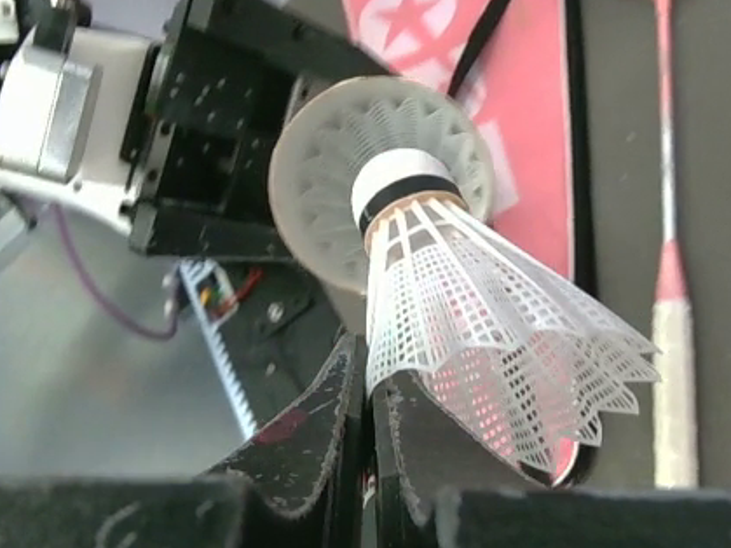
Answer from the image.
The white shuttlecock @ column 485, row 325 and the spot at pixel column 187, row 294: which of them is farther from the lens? It's the spot at pixel column 187, row 294.
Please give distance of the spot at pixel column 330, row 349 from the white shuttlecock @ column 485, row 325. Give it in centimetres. It's about 47.8 cm.
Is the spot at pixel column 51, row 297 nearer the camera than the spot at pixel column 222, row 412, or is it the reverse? The spot at pixel column 222, row 412.
